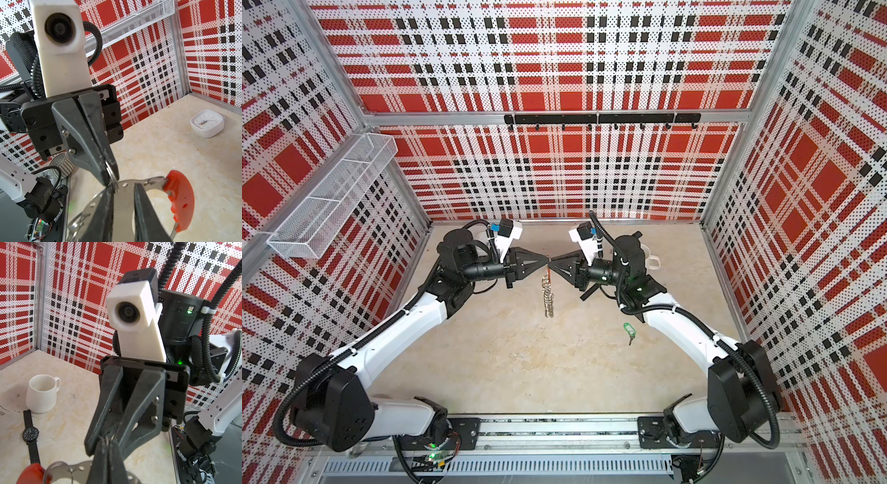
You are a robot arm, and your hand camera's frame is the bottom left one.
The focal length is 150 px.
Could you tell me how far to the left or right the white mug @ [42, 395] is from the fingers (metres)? It comes to 0.190 metres to the left.
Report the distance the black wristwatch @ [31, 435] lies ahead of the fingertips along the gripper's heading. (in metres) 0.223 metres forward.
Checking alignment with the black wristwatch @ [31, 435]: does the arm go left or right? Pretty sure it's left.
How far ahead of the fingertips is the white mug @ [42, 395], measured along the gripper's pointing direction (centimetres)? Approximately 29.7 centimetres.
